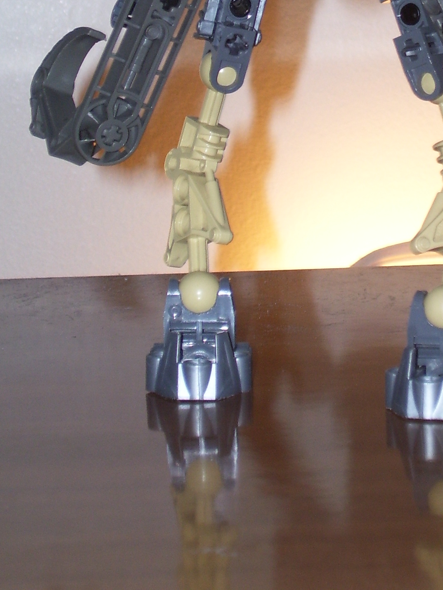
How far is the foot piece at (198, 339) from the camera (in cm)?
59.7
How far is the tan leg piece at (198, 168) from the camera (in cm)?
58.5
